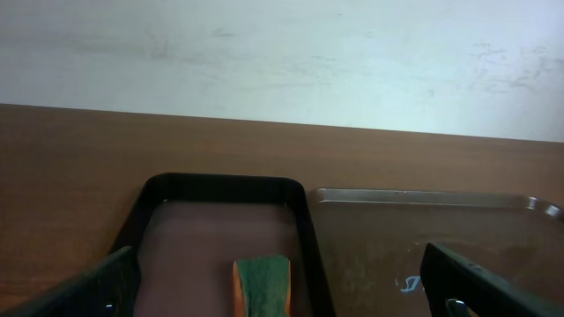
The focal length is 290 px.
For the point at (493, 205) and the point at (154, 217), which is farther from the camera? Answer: the point at (493, 205)
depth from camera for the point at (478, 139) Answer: 684 millimeters
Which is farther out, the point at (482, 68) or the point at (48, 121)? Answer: the point at (482, 68)
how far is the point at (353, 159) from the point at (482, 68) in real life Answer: 378 millimeters
